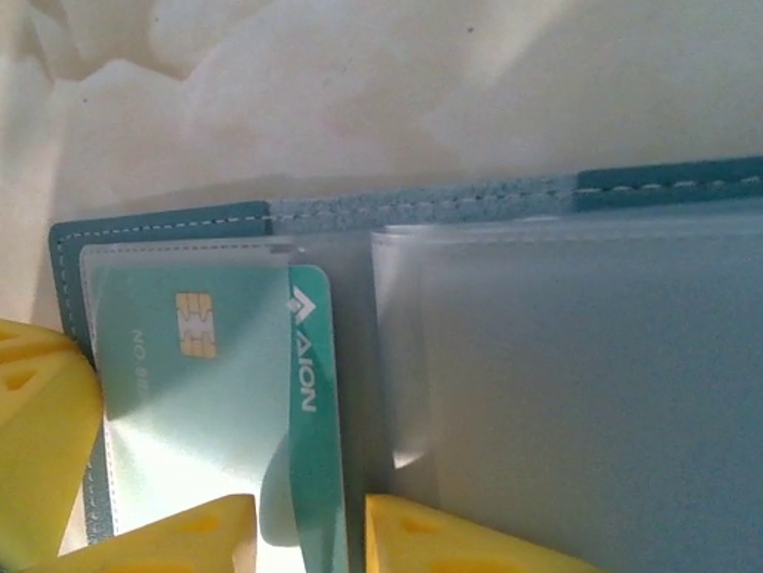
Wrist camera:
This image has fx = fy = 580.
In order to align with the teal card at pixel (x=213, y=342), should the arm translate left or right?
Options: left | right
=> left
How much up-down offset separates the teal card at pixel (x=213, y=342) from the TCP's approach line in the tool frame?
Options: down by 0.9 inches | up by 0.9 inches
=> up by 0.9 inches
If we only count the gripper's forward direction, how far is the teal card at pixel (x=213, y=342) from the fingertips?
=> 0.7 inches.
